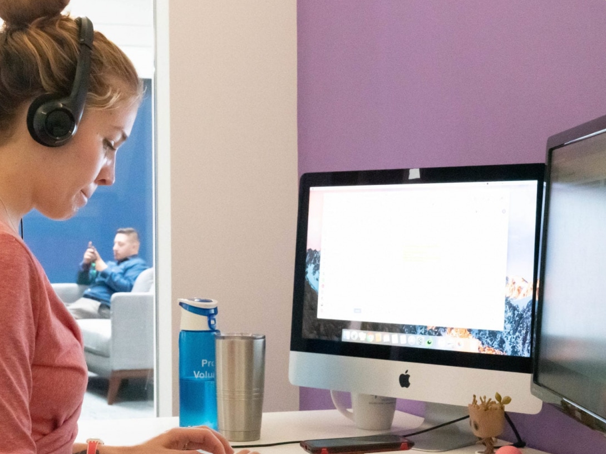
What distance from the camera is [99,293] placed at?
3438 mm

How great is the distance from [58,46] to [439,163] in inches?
38.2

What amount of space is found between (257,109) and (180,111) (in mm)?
221

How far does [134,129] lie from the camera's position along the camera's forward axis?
2742 mm

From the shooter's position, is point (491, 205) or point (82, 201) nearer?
point (82, 201)

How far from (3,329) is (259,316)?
146cm

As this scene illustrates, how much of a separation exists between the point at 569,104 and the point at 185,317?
78 cm

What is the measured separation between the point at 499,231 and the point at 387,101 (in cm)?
68

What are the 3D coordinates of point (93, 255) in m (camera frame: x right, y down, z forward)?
(-0.88, 0.12, 3.50)

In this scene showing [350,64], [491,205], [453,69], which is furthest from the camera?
[350,64]

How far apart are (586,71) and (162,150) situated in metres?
1.26

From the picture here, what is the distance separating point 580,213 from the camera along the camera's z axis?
115 centimetres

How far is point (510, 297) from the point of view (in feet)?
4.52

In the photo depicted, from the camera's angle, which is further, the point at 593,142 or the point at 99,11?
the point at 99,11

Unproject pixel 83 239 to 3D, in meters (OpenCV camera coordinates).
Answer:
(-0.93, 0.05, 3.52)

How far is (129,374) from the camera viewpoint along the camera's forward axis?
3.09m

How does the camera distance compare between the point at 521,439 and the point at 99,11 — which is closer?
the point at 521,439

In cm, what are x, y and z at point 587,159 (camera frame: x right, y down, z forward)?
(38, -9, 115)

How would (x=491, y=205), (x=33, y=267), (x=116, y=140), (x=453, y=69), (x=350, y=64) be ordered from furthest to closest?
1. (x=350, y=64)
2. (x=453, y=69)
3. (x=491, y=205)
4. (x=116, y=140)
5. (x=33, y=267)

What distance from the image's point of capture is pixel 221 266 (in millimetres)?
2295

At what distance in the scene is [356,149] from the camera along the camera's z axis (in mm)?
2118

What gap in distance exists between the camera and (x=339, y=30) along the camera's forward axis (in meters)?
2.20

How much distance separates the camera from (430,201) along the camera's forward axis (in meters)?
1.48
